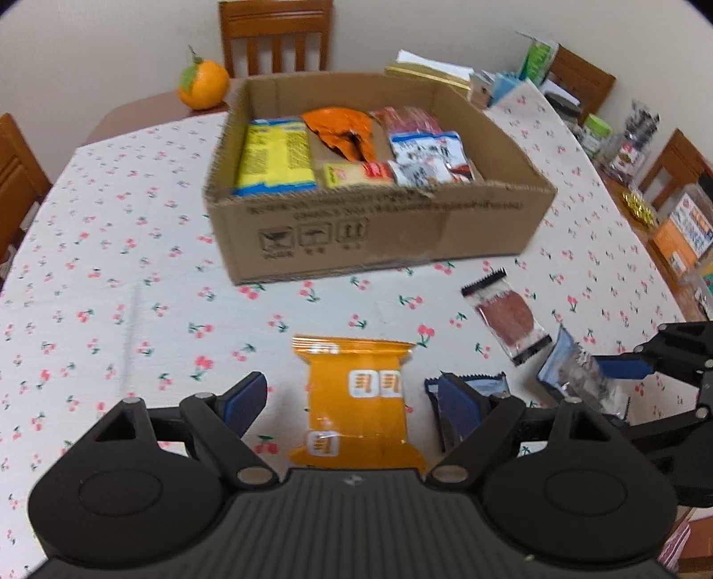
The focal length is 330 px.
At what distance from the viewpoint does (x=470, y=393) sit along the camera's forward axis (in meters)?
0.11

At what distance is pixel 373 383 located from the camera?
0.566ft

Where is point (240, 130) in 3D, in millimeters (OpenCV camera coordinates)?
(-109, -164, 279)

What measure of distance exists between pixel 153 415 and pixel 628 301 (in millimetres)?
396

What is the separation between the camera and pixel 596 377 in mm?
172

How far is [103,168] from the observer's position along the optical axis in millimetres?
318

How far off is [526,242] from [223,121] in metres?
0.40

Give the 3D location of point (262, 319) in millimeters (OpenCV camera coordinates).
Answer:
(-61, 13, 220)

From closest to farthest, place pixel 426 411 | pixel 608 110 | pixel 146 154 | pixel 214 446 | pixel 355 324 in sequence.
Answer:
pixel 214 446 → pixel 426 411 → pixel 355 324 → pixel 146 154 → pixel 608 110

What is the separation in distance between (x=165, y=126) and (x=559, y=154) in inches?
23.05

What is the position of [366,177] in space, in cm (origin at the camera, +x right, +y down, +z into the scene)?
(1.1, -9.9, 25.8)

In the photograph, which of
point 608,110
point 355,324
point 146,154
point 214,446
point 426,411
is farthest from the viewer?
point 608,110

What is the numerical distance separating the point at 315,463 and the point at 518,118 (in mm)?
562

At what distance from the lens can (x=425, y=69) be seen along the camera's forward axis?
40.8 centimetres

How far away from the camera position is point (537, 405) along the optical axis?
19.8cm

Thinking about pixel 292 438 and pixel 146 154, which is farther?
pixel 146 154

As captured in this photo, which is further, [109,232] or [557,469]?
[109,232]

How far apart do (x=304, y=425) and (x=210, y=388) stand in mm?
64

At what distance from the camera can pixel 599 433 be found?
0.07m

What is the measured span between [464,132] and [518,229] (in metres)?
0.16

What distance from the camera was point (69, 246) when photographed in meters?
0.24

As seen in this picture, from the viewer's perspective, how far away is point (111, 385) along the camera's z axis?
179mm

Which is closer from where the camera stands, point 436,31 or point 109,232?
point 109,232
